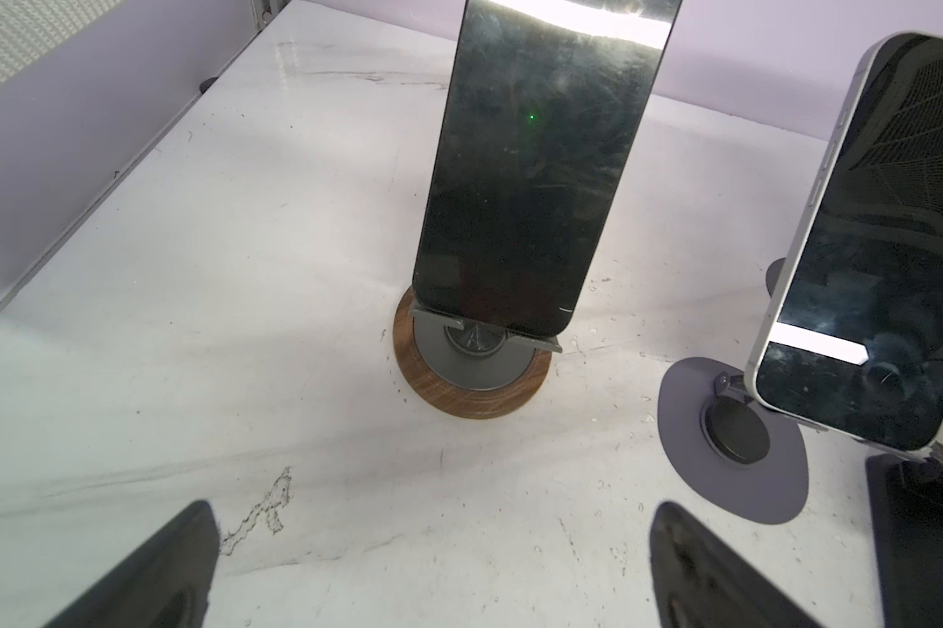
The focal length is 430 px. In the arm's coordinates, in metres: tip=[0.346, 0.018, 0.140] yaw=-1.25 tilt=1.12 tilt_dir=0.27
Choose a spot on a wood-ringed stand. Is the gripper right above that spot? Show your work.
Wood-ringed stand: pixel (467, 383)
Where the gripper would land: (405, 583)
Offset right in the picture ≈ 0.030 m
Offset up in the picture ≈ 0.084 m
Picture right, in the arm's axes = (cos(yaw), sin(yaw)) = (cos(-1.25), sin(-1.25)) = (0.315, -0.949)
Picture up, in the arm's axes = (-sin(yaw), cos(yaw)) = (0.949, 0.315)
Move = offset right · picture right + offset up · picture up = 0.030 · (0.315, -0.949) + 0.084 · (0.949, 0.315) = (0.089, -0.002) m
New position = tip + move = (0.346, 0.018) + (0.089, -0.002) = (0.435, 0.016) m
Distance to move = √(0.089² + (-0.002)²) = 0.089 m
Lined up (within 0.02 m)? 0.089 ≥ 0.02, so no
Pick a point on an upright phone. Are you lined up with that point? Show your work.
Upright phone: pixel (546, 123)
Where the gripper would land: (405, 583)
Offset right in the picture ≈ 0.042 m
Offset up in the picture ≈ 0.125 m
Picture right, in the arm's axes = (cos(yaw), sin(yaw)) = (cos(-1.25), sin(-1.25)) = (0.315, -0.949)
Picture up, in the arm's axes = (-sin(yaw), cos(yaw)) = (0.949, 0.315)
Move = offset right · picture right + offset up · picture up = 0.042 · (0.315, -0.949) + 0.125 · (0.949, 0.315) = (0.132, 0.000) m
New position = tip + move = (0.346, 0.018) + (0.132, 0.000) = (0.478, 0.018) m
Distance to move = √(0.132² + 0.000²) = 0.132 m
Lined up (within 0.02 m)? 0.132 ≥ 0.02, so no
